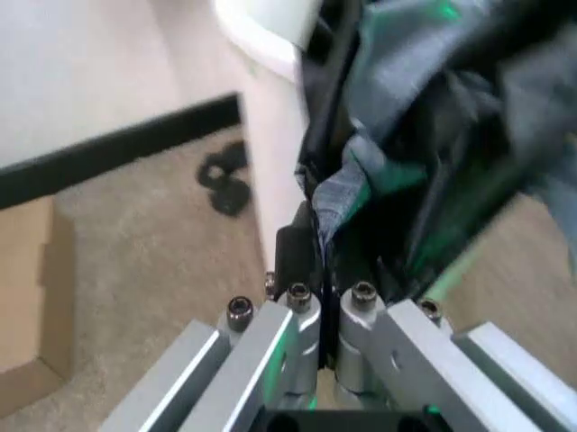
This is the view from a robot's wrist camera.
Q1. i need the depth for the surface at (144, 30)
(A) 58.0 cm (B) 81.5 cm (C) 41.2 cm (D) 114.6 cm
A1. C

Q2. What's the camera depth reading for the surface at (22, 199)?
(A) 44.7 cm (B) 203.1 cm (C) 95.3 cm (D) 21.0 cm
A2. A

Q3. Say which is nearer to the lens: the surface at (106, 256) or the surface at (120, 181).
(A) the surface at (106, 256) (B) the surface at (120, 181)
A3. A

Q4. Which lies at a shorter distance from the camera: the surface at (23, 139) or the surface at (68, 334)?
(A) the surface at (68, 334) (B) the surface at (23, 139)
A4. A

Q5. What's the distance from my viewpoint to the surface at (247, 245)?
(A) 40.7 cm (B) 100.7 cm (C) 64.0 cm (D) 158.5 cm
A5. A

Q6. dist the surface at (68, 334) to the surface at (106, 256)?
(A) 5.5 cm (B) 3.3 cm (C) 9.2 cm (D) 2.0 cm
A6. C

